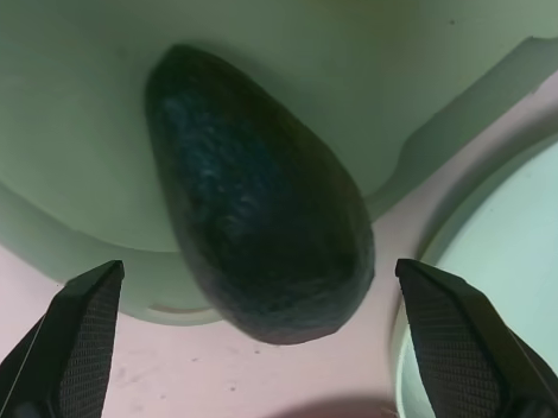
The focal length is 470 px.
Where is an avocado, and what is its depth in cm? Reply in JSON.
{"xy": [260, 223], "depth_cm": 11.4}
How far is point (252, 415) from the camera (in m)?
0.215
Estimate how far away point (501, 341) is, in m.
0.086
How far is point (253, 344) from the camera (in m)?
0.200
